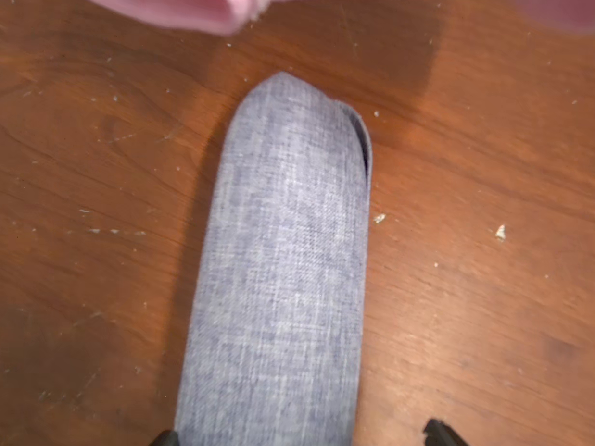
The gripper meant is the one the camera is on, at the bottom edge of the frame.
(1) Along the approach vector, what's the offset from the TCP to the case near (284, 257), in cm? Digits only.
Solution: 3.5
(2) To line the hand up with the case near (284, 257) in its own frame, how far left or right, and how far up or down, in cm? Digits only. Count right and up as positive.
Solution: -0.9, 3.6
